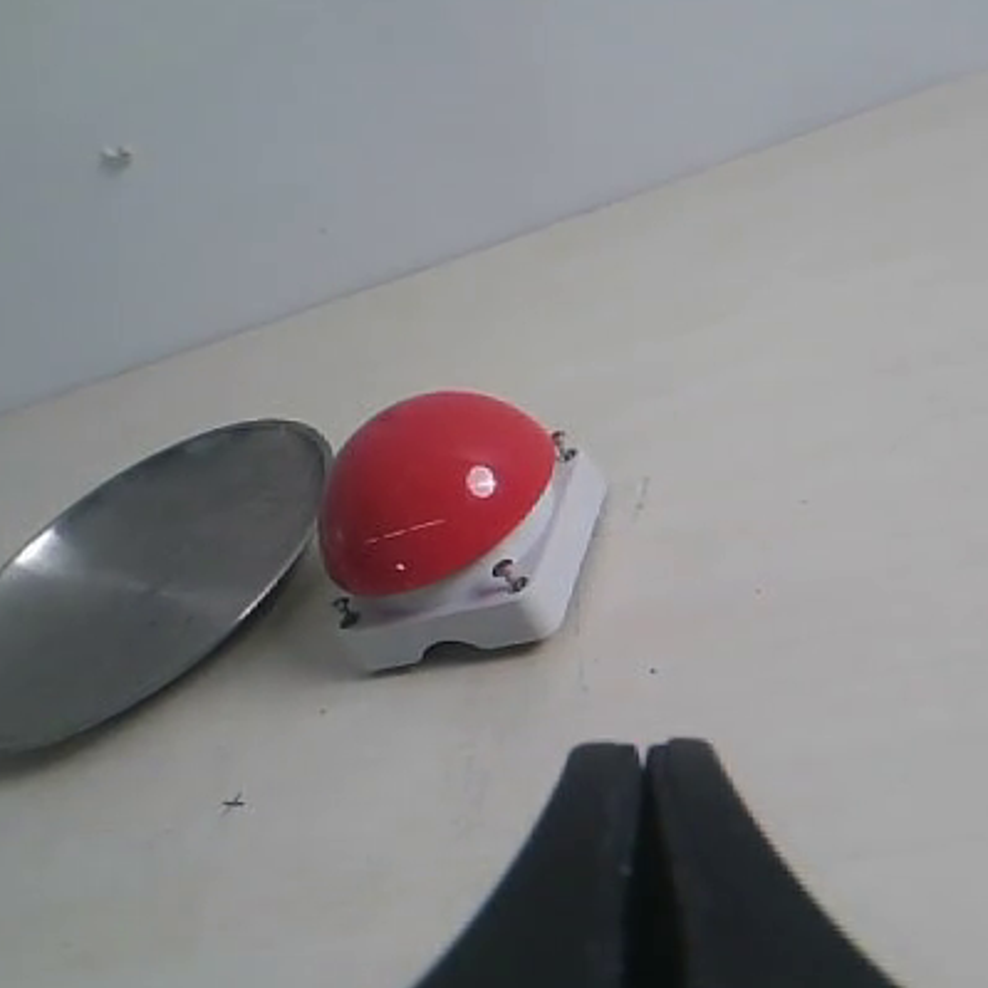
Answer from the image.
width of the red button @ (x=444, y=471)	8.7 centimeters
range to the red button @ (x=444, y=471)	41.1 centimeters
